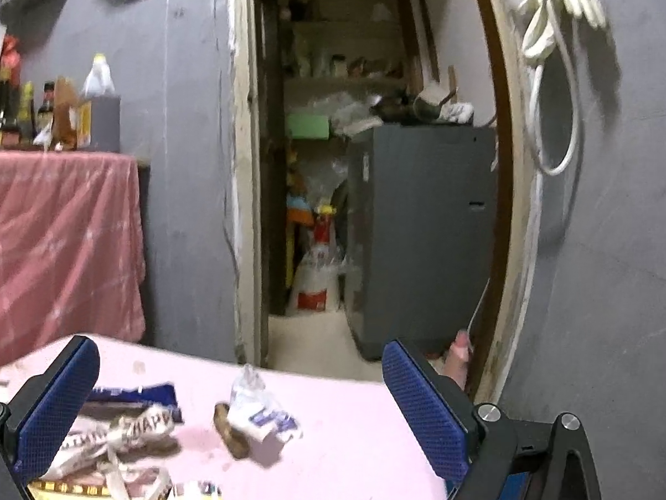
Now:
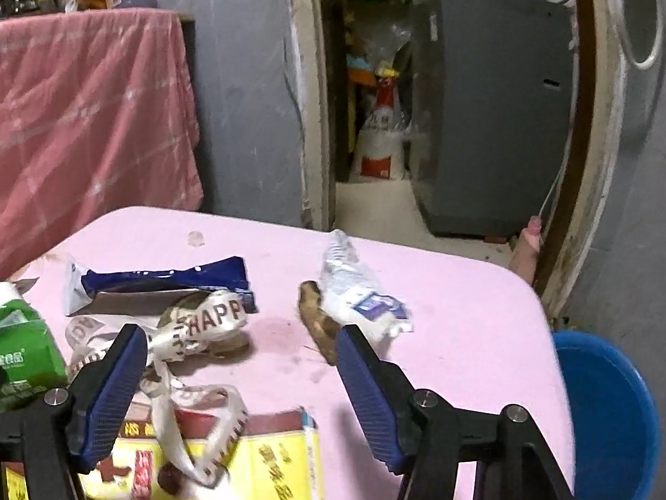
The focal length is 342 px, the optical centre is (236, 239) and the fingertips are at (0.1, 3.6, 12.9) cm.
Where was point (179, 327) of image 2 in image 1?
[126, 428]
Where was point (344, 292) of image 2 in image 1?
[240, 409]
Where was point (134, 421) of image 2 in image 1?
[94, 485]
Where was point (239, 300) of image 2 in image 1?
[169, 413]
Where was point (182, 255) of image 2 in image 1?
[128, 379]
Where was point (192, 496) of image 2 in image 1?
out of view
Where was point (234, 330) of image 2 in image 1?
[165, 433]
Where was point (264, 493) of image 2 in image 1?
out of view
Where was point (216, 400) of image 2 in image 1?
[151, 477]
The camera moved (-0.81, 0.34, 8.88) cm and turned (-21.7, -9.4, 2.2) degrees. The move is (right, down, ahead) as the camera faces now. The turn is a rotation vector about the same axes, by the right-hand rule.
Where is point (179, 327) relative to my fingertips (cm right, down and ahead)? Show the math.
Match in image 1: (126, 428)
Lens distortion: too large to triangulate
Depth by eye ≈ 17.8 cm
Right of the camera ≈ -3.1 cm
Down from the camera ≈ 4.7 cm
From the fingertips = (right, down, depth) - fingertips = (-3.1, 4.7, 17.8) - (0.1, 3.6, 12.9) = (-3.2, 1.1, 4.9) cm
Between the fingers? no
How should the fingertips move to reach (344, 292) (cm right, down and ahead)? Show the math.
Match in image 1: (240, 409)
Lens distortion: too large to triangulate
Depth by eye ≈ 17.4 cm
Right of the camera ≈ 5.7 cm
Down from the camera ≈ 2.8 cm
From the fingertips = (right, down, depth) - fingertips = (5.7, 2.8, 17.4) - (0.1, 3.6, 12.9) = (5.6, -0.8, 4.5) cm
Between the fingers? no
